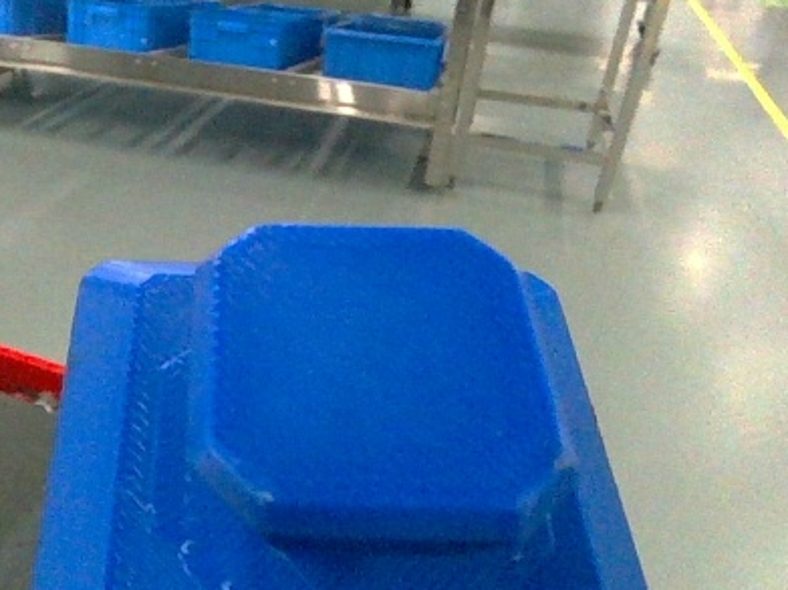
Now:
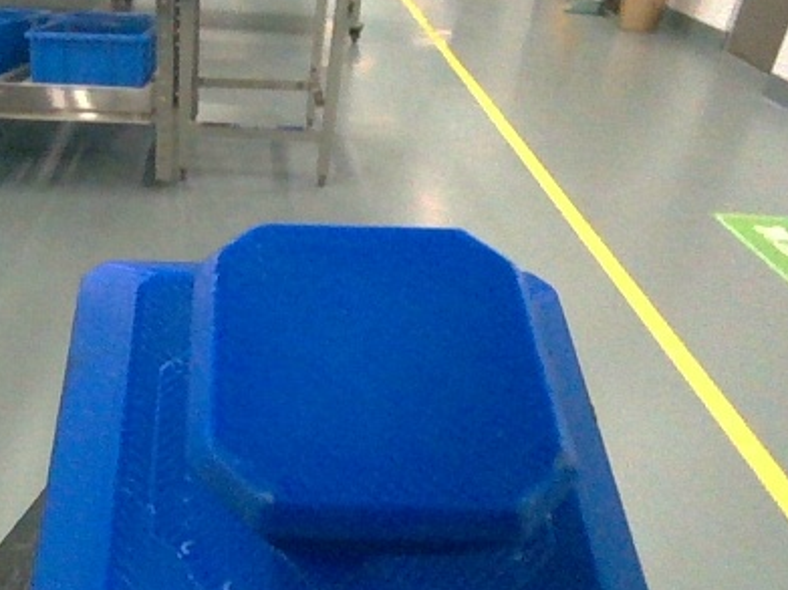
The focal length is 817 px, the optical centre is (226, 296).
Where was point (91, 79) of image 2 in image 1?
[380, 78]
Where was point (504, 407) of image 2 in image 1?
on the gripper
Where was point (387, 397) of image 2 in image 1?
on the gripper
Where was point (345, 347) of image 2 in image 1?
on the gripper
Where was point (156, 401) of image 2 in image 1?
on the gripper
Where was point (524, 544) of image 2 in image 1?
on the gripper
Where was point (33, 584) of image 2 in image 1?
on the gripper
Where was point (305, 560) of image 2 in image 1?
on the gripper
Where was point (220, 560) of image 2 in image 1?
on the gripper
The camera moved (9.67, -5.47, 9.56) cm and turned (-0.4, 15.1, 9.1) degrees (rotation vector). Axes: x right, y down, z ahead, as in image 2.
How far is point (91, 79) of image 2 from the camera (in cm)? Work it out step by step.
In image 1: (380, 78)
Lens distortion: small
With the camera's turn undone = (380, 78) rotated by (0.4, -15.1, -9.1) degrees = (127, 69)
Disparity in x = 127 − 91 = 36 px
Pixels from centre = 127 − 226 = -99 px
Depth = (focal length × move right − pixels from centre × move ahead) / disparity = (817 × 9.67 − (-99) × 9.56) / 36 = (7900.39 − (-946.44)) / 36 = 8846.83 / 36 = 245.7 cm
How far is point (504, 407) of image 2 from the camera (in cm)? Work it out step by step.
In image 1: it moves with the camera, so can't triangulate
Depth by eye ≈ 6.0 cm
